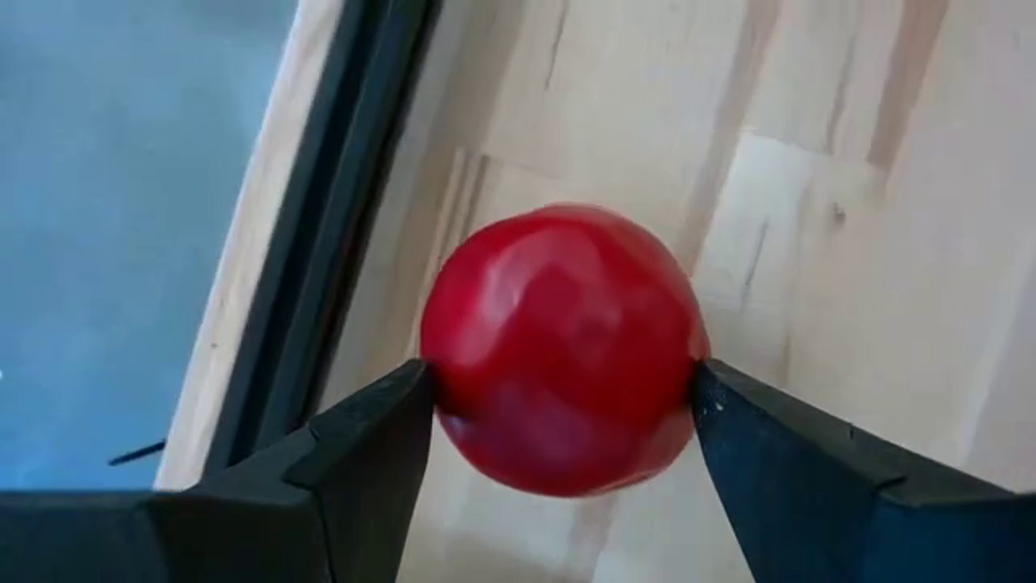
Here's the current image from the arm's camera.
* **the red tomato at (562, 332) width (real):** 5.4 cm.
